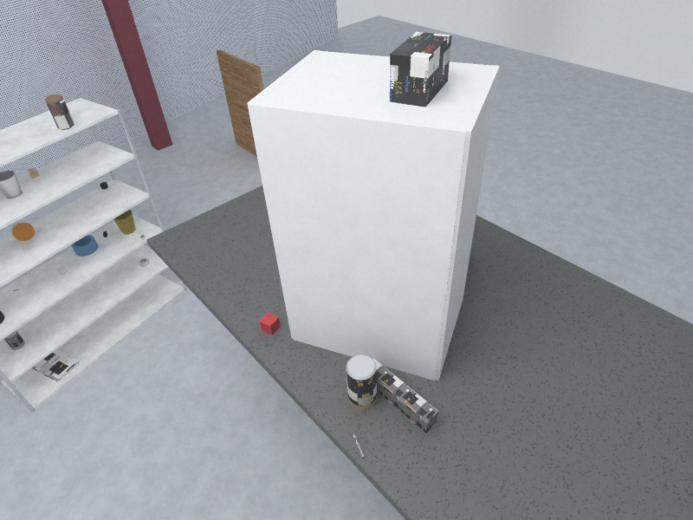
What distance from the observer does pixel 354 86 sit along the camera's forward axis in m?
0.887

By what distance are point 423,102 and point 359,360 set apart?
1.809 ft

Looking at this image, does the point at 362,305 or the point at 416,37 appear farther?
the point at 362,305

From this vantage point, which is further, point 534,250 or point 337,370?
point 534,250

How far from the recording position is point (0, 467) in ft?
6.339

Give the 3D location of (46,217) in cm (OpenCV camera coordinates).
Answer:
(-132.8, -18.6, 214.3)

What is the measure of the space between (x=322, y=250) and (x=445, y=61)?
0.429 meters

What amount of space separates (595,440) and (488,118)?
0.705 meters

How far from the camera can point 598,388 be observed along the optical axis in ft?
3.650

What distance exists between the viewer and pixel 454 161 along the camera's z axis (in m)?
0.769

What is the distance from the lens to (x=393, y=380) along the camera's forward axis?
1.093m

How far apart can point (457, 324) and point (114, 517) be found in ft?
4.782

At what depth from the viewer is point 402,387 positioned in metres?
1.078

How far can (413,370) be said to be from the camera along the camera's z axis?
3.791 ft

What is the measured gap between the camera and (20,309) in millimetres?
2005

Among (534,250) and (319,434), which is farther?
(319,434)

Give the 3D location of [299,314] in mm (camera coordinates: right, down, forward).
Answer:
(-115, 132, 1184)
